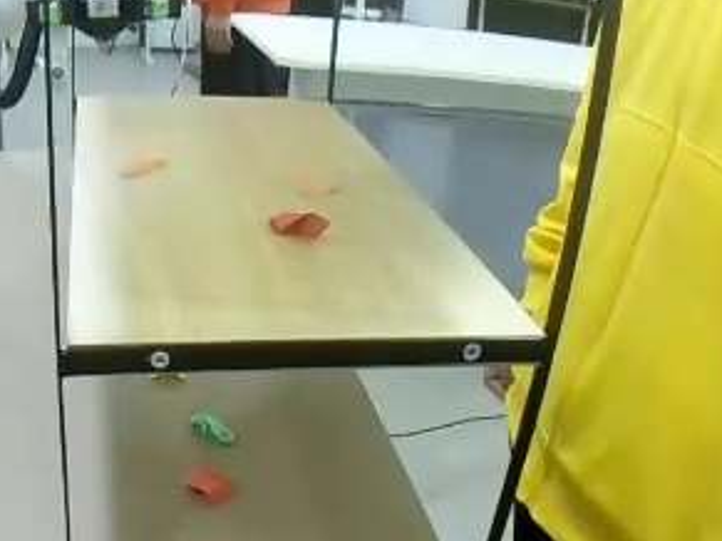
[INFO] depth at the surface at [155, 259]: 0.38 meters
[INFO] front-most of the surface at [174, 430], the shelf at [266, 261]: the shelf at [266, 261]
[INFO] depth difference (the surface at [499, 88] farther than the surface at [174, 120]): 0.95 meters
